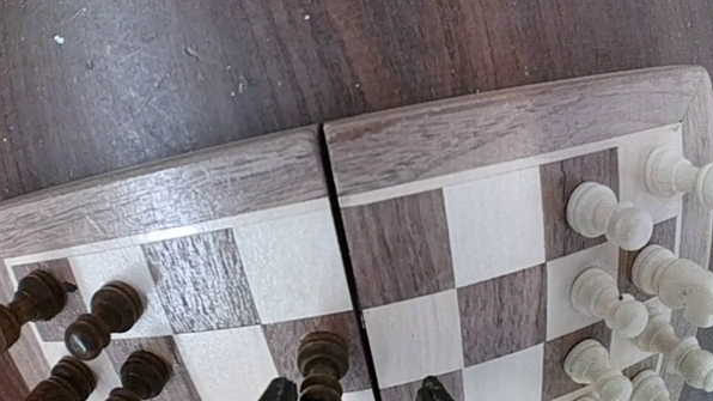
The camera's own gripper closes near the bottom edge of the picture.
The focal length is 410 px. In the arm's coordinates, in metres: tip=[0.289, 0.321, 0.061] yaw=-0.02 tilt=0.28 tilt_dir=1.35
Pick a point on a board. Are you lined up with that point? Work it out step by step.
Board: pixel (453, 187)
Where the gripper would land: (353, 368)
Offset right in the image ~ 0.028 m
Offset up in the image ~ 0.049 m
Image right, in the arm's axes = (cos(yaw), sin(yaw)) = (cos(-0.02), sin(-0.02)) = (1.000, -0.020)
Image up, in the arm's axes = (-sin(yaw), cos(yaw)) = (0.020, 1.000)
Move = offset right * image right + offset up * image up = 0.028 * (1.000, -0.020) + 0.049 * (0.020, 1.000) = (0.029, 0.048) m
Target = tip + move = (0.289, 0.321) + (0.029, 0.048) = (0.318, 0.369) m
Length of the move = sqrt(0.029**2 + 0.048**2) = 0.056 m
Lined up (within 0.02 m)? 0.056 >= 0.02, so no
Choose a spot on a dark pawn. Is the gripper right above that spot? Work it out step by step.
Dark pawn: pixel (116, 303)
Where the gripper would land: (353, 368)
Offset right in the image ~ -0.068 m
Offset up in the image ~ 0.018 m
Image right, in the arm's axes = (cos(yaw), sin(yaw)) = (cos(-0.02), sin(-0.02)) = (1.000, -0.020)
Image up, in the arm's axes = (-sin(yaw), cos(yaw)) = (0.020, 1.000)
Move = offset right * image right + offset up * image up = -0.068 * (1.000, -0.020) + 0.018 * (0.020, 1.000) = (-0.068, 0.019) m
Target = tip + move = (0.289, 0.321) + (-0.068, 0.019) = (0.221, 0.340) m
Length of the move = sqrt((-0.068)**2 + 0.019**2) = 0.071 m
Lined up (within 0.02 m)? 0.071 >= 0.02, so no
